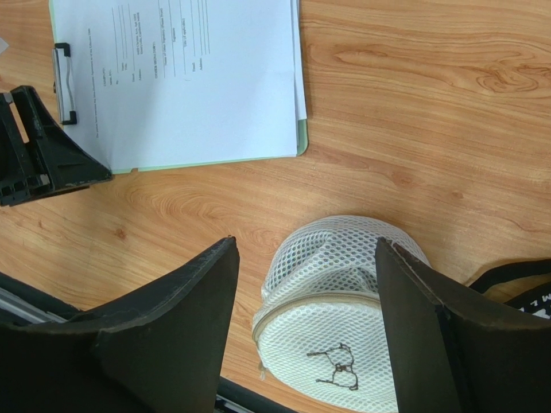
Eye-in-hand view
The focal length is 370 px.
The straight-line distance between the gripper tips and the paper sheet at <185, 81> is 12.3 inches.
